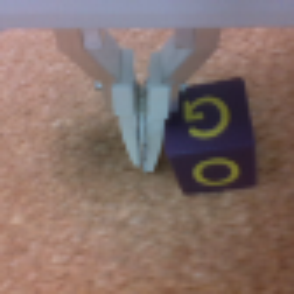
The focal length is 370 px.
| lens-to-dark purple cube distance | 20.0 cm. |
